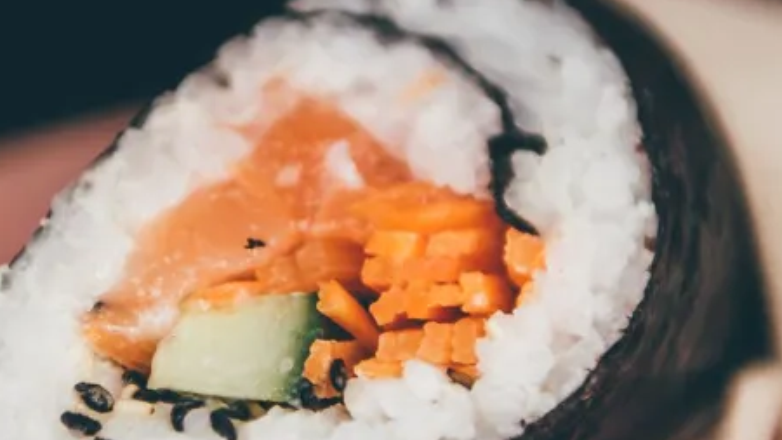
The cucumber piece near [238, 348] is how far from the camera? Roughly is fine. 17 cm
Distance of the sushi roll near [456, 273] from the lens? Roughly is fine. 17 cm
